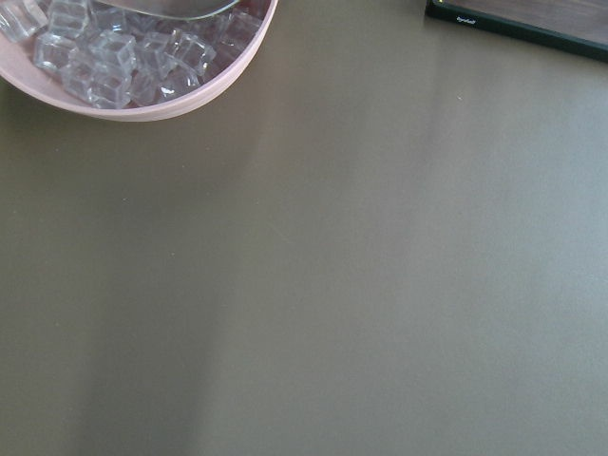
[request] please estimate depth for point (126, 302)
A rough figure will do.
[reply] Approx. 34 centimeters
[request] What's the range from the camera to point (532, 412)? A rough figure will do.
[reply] Approx. 35 centimeters
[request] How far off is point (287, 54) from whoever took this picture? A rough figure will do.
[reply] Approx. 36 centimeters
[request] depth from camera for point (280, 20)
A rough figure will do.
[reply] Approx. 36 centimeters
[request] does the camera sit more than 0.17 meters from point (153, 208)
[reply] Yes
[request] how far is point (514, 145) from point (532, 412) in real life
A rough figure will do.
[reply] Approx. 22 centimeters
